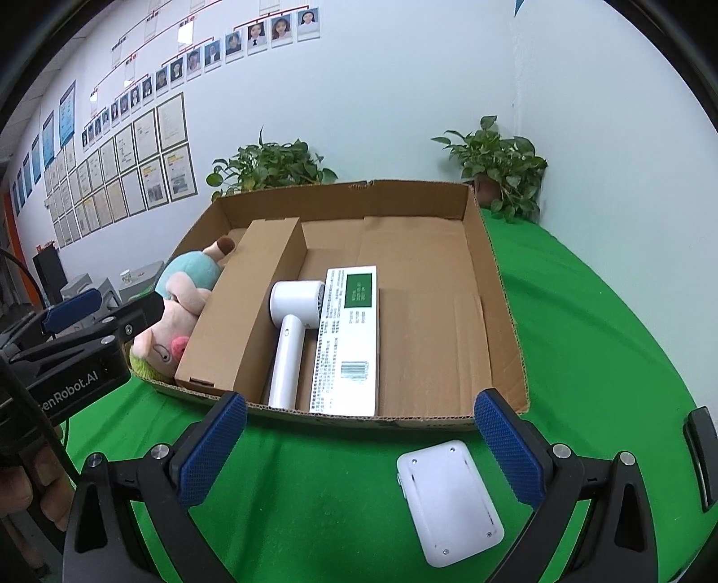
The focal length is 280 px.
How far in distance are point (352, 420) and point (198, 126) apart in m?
1.762

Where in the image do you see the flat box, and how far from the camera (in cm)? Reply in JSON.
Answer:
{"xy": [355, 337], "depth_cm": 30.7}

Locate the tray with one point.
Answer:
(503, 287)

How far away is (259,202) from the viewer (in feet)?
1.600

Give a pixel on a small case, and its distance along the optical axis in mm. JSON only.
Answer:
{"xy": [449, 498], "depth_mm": 188}

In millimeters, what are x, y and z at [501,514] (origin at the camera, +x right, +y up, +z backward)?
(133, -192, -179)

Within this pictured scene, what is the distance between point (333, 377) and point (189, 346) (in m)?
0.181

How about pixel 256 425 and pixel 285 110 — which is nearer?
pixel 256 425

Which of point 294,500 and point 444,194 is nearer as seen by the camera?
point 294,500

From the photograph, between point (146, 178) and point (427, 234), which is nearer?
point (427, 234)

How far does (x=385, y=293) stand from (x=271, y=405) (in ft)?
0.701

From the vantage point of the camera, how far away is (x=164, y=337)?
282mm

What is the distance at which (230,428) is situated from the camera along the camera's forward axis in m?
0.085

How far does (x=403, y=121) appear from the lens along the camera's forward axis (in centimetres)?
107.0

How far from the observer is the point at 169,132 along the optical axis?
3.836ft

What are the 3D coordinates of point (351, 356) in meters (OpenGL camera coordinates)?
(-0.010, -0.050, -0.293)

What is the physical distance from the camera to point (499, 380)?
266 millimetres

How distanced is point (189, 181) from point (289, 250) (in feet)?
5.190

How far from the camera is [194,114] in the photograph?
3.583ft

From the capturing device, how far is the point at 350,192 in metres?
0.464
